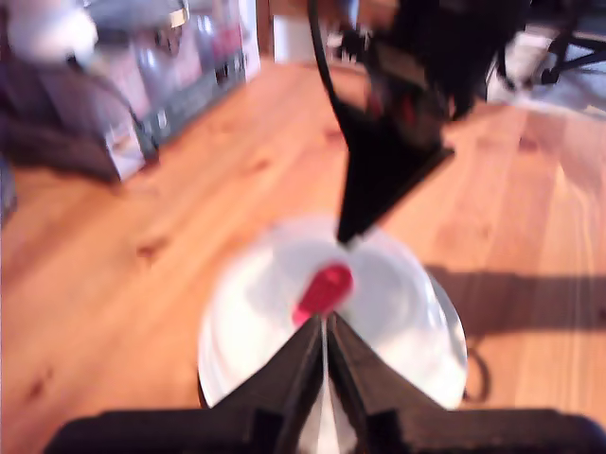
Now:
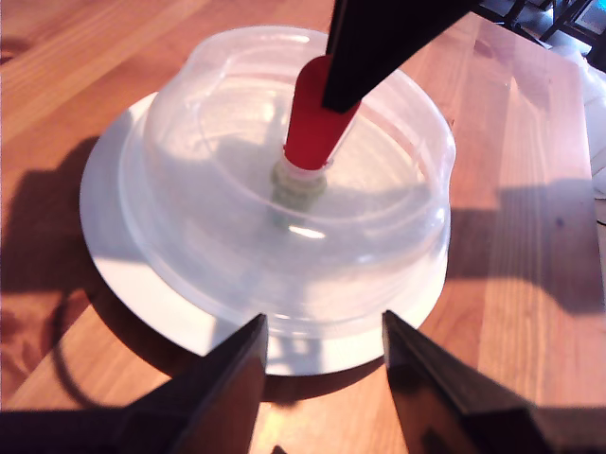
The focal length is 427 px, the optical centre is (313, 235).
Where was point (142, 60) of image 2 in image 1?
[238, 233]
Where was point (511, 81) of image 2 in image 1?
[557, 172]
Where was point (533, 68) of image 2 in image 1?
[585, 150]
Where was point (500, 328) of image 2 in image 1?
hidden
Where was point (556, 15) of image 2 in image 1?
out of view
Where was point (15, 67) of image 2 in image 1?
[161, 258]
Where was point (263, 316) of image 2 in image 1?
on the gripper
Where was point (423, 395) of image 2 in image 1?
on the gripper
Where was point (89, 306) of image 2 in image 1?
hidden
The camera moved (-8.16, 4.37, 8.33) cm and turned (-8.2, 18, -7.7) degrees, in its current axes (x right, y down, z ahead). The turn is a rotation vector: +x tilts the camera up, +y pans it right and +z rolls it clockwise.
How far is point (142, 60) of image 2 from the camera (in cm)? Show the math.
In image 1: (238, 233)
Lens distortion: small
Without the rotation = (238, 233) rotated by (8.2, -18, 7.7) degrees = (90, 146)
Shift in y = 146 - 60 = 86 px
Pixels from centre = 146 - 235 = -89 px
Depth = (focal length * move down - pixels from centre * move ahead) / shift = (427 * 4.37 - (-89) * 8.33) / 86 = (1865.99 - (-741.37)) / 86 = 2607.36 / 86 = 30.3 cm
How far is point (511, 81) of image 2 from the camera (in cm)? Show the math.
In image 1: (557, 172)
Lens distortion: small
Without the rotation = (557, 172) rotated by (8.2, -18, 7.7) degrees = (415, 141)
Shift in x = 415 - 511 = -96 px
Pixels from centre = 415 - 313 = 102 px
Depth = (focal length * move right - pixels from centre * move ahead) / shift = (427 * (-8.16) - 102 * 8.33) / (-96) = (-3484.32 - 849.66) / (-96) = -4333.98 / (-96) = 45.1 cm
